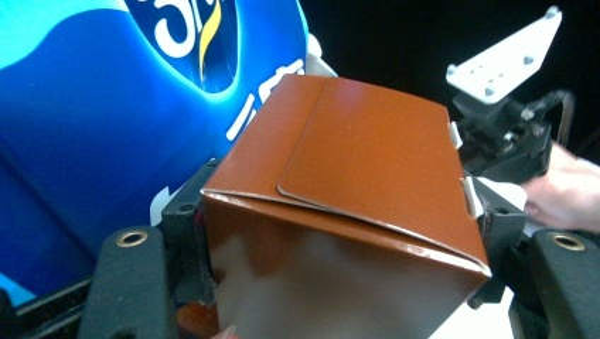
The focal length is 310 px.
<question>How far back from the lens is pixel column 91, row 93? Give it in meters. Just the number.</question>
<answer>0.064</answer>
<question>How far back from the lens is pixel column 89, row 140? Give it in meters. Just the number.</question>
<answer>0.065</answer>
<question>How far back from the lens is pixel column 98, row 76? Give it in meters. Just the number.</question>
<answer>0.065</answer>
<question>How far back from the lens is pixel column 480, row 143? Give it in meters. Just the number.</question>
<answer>0.245</answer>
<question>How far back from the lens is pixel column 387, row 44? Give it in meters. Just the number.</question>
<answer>0.934</answer>
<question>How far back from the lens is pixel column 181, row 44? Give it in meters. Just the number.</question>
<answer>0.087</answer>
